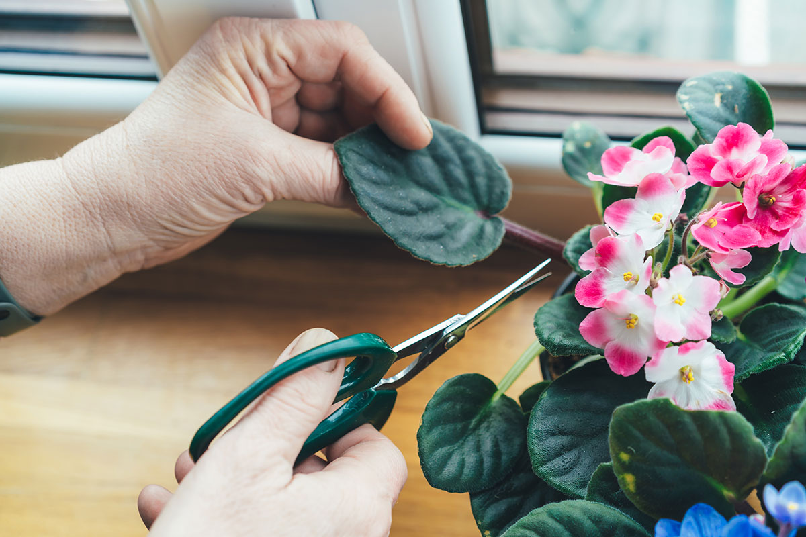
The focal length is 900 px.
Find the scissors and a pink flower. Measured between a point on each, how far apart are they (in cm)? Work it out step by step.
Scissors: at (363, 372), depth ≈ 37.5 cm
Pink flower: at (735, 156), depth ≈ 34.1 cm
Difference across the image ≈ 16.6 cm
Depth difference = 37.5 - 34.1 = 3.4 cm
Straight-line distance = sqrt(difference across the image^2 + depth difference^2) = sqrt(16.6^2 + 3.4^2) = 16.9 cm
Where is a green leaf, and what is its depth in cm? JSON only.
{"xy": [430, 193], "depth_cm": 42.9}
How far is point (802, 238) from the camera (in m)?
0.34
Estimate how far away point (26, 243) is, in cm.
44.8
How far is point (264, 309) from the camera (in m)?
0.56
